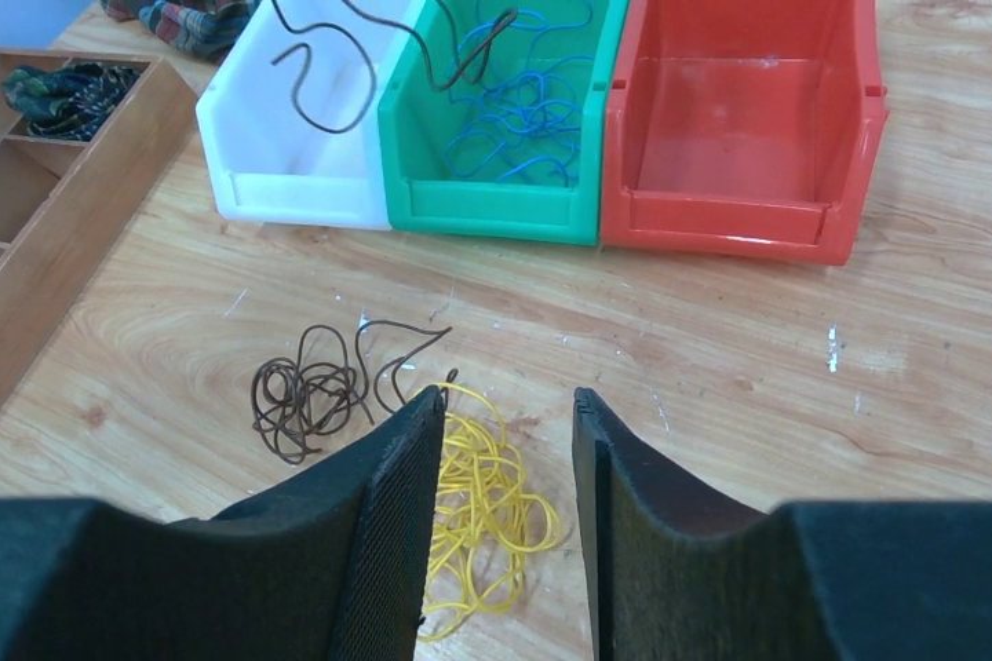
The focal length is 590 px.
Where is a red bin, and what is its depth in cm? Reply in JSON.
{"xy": [747, 110], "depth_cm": 36.5}
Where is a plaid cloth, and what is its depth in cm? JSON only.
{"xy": [65, 99], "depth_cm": 40.3}
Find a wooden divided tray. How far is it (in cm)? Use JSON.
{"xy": [69, 221], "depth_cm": 39.1}
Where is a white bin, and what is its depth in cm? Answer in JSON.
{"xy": [321, 161], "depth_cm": 41.6}
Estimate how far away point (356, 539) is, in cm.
7.4
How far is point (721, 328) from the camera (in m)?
0.305
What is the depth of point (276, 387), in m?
0.340
